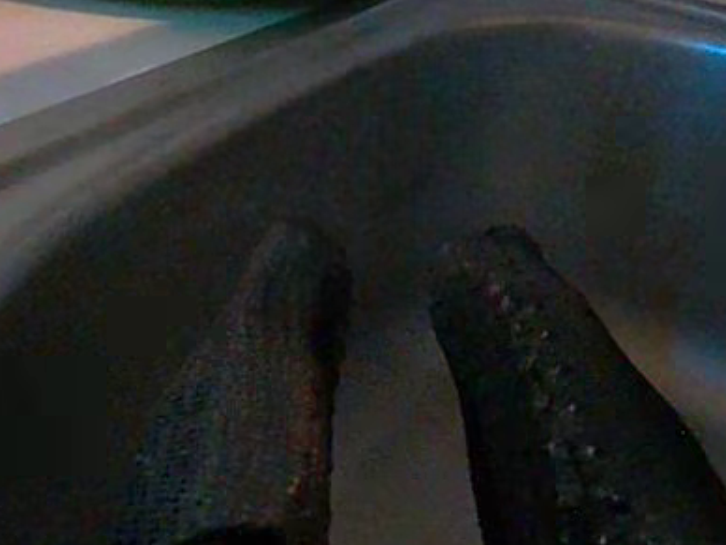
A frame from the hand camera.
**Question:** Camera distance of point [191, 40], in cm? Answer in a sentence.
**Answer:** Measured from the camera, point [191, 40] is 24 cm away.

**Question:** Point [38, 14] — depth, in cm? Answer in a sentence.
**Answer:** The depth of point [38, 14] is 24 cm.

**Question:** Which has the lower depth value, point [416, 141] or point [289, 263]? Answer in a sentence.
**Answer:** Between point [289, 263] and point [416, 141], the nearer to the camera turns out to be point [289, 263].

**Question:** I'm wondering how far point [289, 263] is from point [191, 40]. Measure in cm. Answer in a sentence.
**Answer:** The distance from point [191, 40] to point [289, 263] is 18 cm.

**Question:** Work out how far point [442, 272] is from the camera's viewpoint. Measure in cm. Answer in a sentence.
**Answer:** Along the camera's viewing axis, point [442, 272] is 10 cm out.

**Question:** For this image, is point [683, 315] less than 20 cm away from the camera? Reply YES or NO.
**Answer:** NO

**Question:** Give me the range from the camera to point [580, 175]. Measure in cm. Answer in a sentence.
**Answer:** Measured from the camera, point [580, 175] is 32 cm away.

